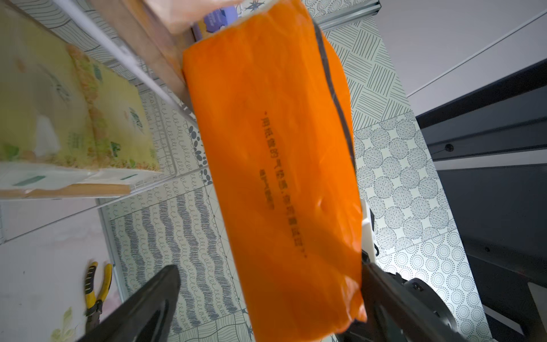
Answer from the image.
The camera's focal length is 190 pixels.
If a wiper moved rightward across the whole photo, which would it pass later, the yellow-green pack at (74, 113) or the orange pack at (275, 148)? The orange pack.
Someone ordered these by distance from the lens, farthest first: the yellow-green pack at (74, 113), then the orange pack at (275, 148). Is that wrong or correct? Correct.
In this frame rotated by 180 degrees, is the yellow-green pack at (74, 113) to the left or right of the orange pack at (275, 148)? Right.
